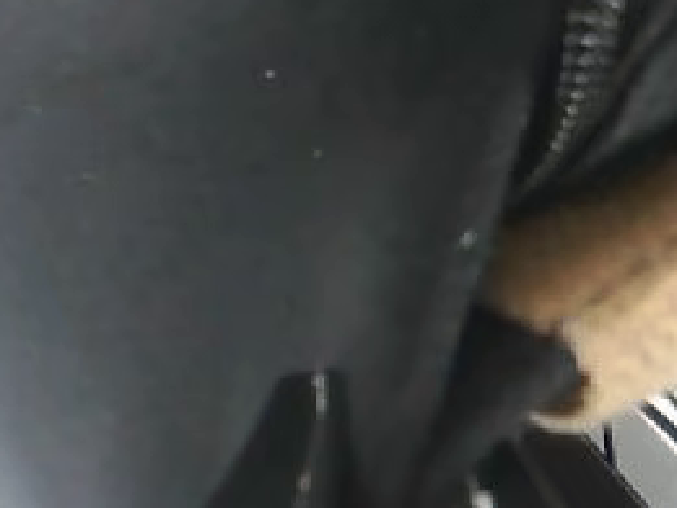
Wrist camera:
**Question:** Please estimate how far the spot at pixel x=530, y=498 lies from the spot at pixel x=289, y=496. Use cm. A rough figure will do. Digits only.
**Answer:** 2

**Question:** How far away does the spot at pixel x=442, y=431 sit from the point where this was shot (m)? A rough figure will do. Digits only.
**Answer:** 0.11

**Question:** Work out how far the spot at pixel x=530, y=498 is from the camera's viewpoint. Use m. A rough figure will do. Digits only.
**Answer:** 0.10

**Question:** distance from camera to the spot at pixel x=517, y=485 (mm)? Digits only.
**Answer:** 102

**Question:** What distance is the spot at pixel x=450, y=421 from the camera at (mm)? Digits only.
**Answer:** 107

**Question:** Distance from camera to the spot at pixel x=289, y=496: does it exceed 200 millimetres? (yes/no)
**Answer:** No.

